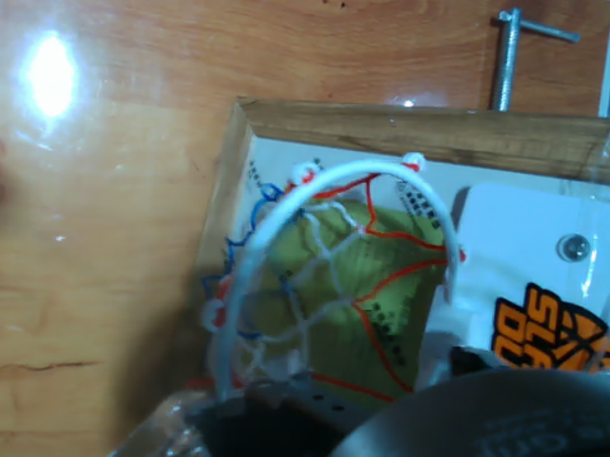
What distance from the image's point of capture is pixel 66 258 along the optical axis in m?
0.453

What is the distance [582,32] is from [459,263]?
16.08 inches

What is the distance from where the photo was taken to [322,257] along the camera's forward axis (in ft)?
1.253

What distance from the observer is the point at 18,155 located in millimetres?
433

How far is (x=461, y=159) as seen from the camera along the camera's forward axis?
32.4 centimetres

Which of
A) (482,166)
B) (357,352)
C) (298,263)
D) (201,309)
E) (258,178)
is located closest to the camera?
(482,166)

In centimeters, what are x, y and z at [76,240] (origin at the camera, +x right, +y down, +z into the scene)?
(-18.3, 1.0, 45.4)

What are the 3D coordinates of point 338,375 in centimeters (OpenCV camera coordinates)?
(2.1, 9.3, 36.5)

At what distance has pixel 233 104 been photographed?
1.572 feet

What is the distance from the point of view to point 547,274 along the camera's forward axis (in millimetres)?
277

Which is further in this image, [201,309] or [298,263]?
[201,309]

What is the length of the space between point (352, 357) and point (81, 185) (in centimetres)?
25.3

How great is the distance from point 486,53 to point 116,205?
0.364m

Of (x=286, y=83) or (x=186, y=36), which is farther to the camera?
(x=286, y=83)

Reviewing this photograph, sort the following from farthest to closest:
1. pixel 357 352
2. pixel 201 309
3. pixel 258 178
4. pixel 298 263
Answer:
pixel 201 309
pixel 258 178
pixel 298 263
pixel 357 352

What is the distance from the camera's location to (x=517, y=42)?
0.554 meters

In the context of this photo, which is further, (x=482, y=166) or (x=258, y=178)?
(x=258, y=178)

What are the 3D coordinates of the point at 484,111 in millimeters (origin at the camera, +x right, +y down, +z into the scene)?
(97, -64, 318)

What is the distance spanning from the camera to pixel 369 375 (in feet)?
1.143

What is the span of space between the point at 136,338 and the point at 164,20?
0.260 metres

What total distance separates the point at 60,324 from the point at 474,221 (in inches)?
13.15

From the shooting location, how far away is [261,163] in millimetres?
452

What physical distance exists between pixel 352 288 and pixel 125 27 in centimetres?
27.3
